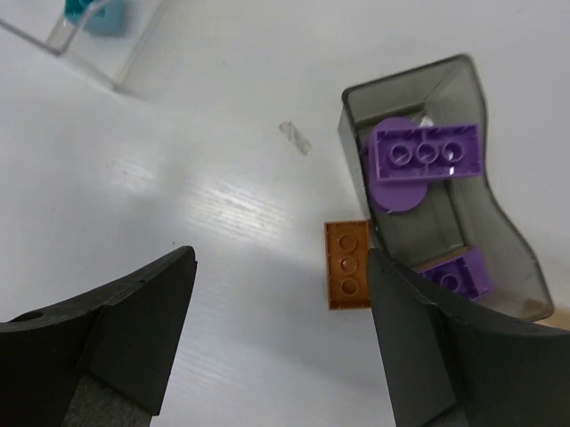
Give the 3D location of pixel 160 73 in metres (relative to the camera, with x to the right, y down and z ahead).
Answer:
(-0.105, -0.109, 0.275)

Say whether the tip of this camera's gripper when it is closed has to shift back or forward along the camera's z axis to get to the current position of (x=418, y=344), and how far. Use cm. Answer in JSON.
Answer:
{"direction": "back", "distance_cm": 6.2}

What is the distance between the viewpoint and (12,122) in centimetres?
27.7

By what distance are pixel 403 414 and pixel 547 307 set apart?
0.22m

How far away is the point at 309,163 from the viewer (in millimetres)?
267

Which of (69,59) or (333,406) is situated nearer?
(333,406)

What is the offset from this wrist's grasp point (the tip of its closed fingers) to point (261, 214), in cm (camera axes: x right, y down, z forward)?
(-1.8, -1.6, 11.7)

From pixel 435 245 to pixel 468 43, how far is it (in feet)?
0.52

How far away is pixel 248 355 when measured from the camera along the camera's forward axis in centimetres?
26.1

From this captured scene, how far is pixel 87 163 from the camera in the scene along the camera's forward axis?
0.895ft

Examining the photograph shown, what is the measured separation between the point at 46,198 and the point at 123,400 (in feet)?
0.80

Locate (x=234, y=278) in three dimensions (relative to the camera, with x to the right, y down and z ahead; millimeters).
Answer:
(-44, 51, 264)

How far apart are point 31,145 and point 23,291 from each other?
0.378ft

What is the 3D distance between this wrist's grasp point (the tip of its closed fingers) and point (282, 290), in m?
0.12

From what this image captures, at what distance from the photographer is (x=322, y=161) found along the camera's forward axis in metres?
0.27

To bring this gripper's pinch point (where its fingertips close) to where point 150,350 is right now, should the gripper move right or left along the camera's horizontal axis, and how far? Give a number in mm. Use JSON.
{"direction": "left", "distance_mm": 37}

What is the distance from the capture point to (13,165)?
10.82 inches

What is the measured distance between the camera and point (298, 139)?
268 millimetres

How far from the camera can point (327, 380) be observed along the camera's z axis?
0.846ft

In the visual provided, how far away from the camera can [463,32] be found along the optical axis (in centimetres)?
26.8

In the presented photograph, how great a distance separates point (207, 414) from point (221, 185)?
172 mm

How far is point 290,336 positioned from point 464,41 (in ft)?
0.86

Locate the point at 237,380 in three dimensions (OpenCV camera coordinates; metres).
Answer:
(-0.042, 0.127, 0.260)
